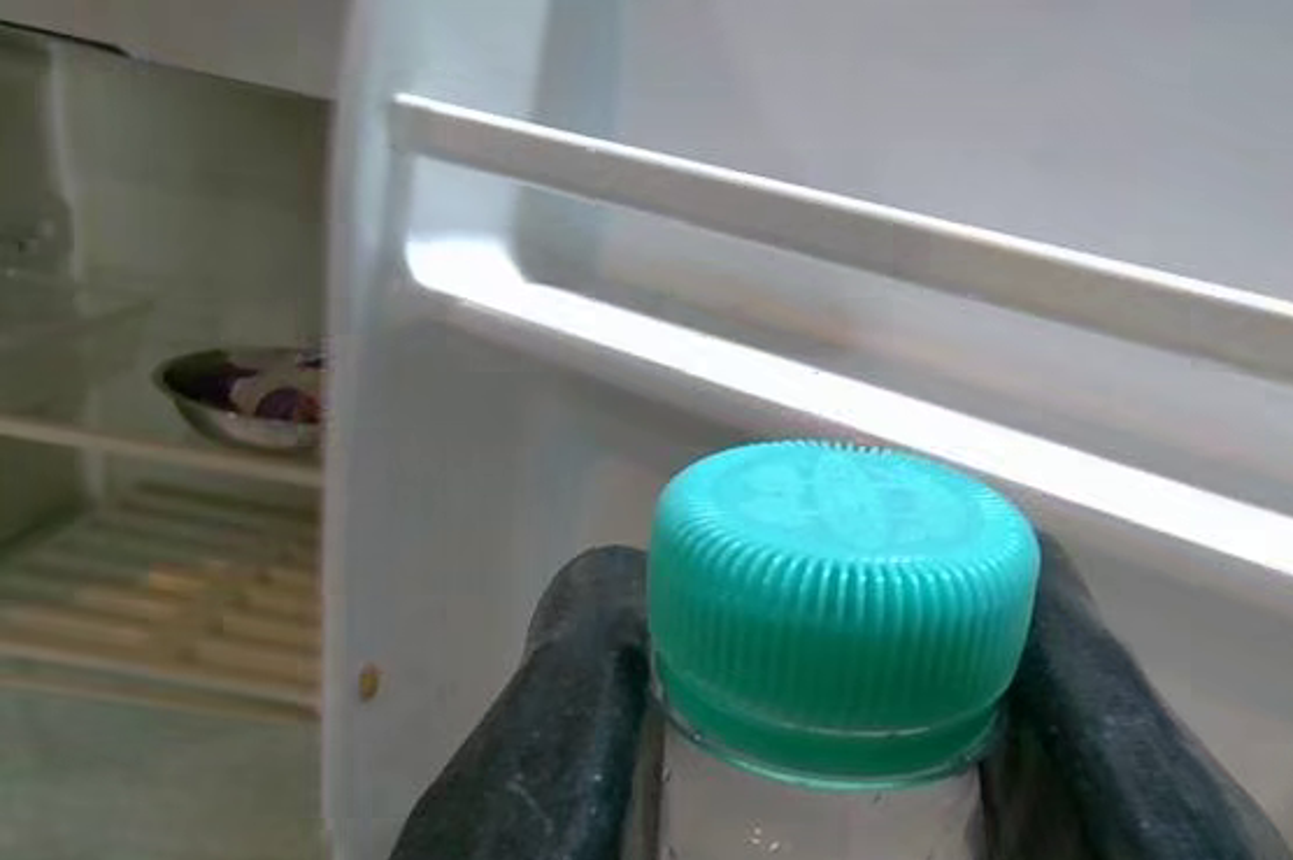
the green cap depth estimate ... 62 mm
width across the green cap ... 28 mm
